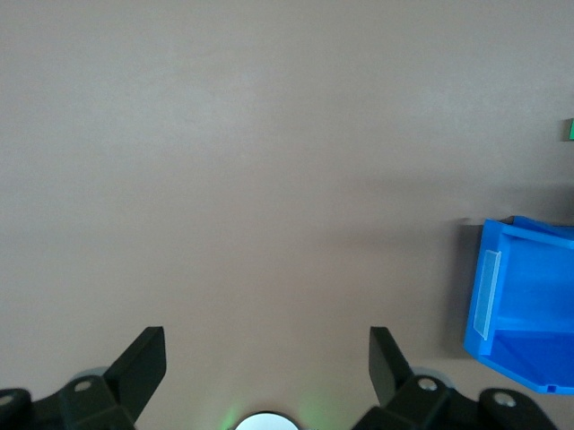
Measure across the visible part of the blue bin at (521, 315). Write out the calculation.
Real size ≈ 26.8 cm
Opposite edges: (519, 217), (519, 382)
Size in pixels = 382 − 217 = 165 px
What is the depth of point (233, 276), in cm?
65.2
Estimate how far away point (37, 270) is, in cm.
66.6
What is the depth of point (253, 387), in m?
0.704
